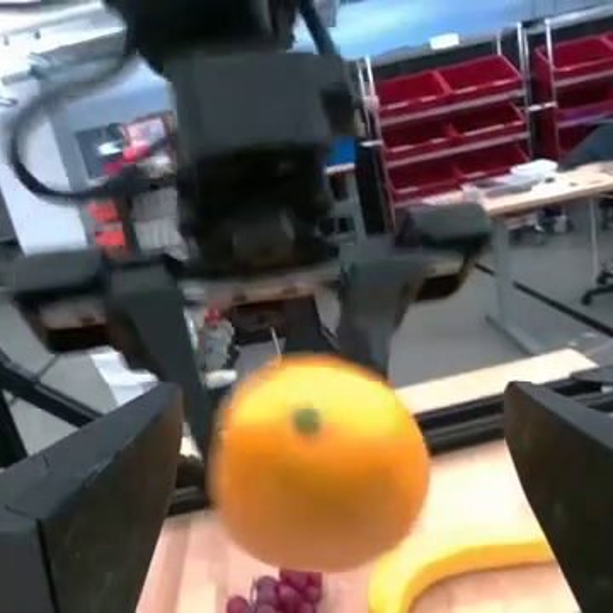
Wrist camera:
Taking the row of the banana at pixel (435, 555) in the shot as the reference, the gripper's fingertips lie above it.
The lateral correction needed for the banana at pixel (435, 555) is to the right.
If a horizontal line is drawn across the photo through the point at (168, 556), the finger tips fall above it.
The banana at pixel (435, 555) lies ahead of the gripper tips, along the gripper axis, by 25.9 centimetres.
